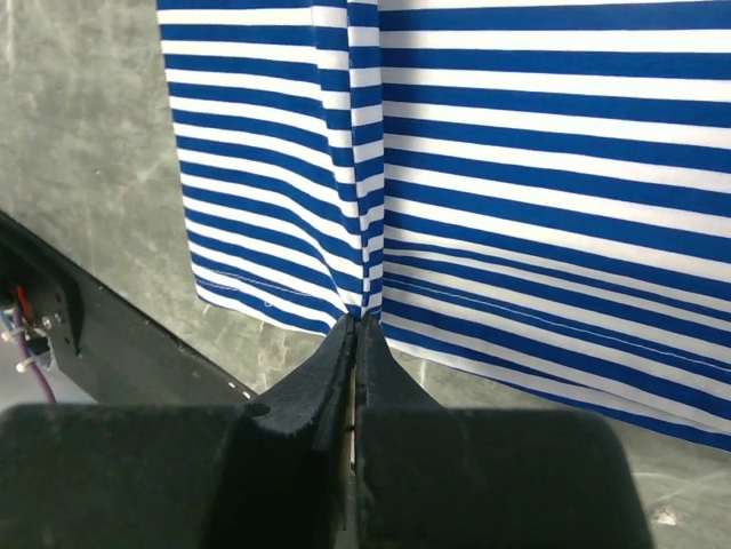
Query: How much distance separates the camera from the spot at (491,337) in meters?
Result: 0.151
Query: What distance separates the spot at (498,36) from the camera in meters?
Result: 0.115
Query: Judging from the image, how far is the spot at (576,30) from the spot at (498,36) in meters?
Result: 0.019
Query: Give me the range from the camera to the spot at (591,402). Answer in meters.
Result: 0.141
